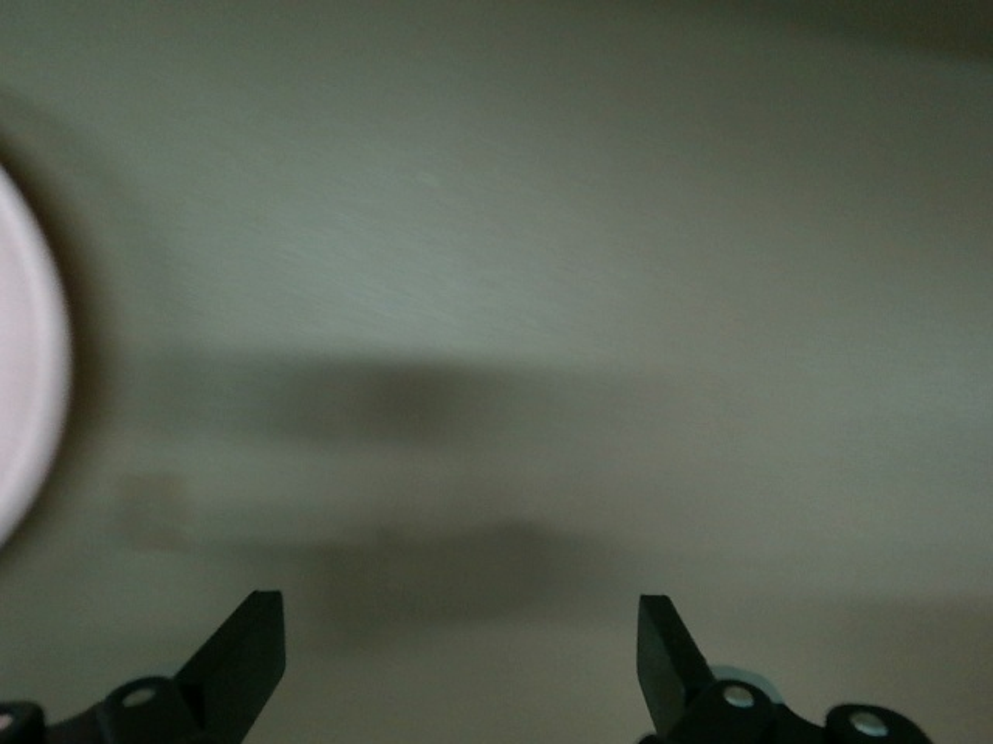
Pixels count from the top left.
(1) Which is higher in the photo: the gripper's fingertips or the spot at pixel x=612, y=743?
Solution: the gripper's fingertips
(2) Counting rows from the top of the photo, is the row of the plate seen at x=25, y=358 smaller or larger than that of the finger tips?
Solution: smaller
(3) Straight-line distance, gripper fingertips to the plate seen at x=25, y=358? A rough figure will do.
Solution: 6 inches
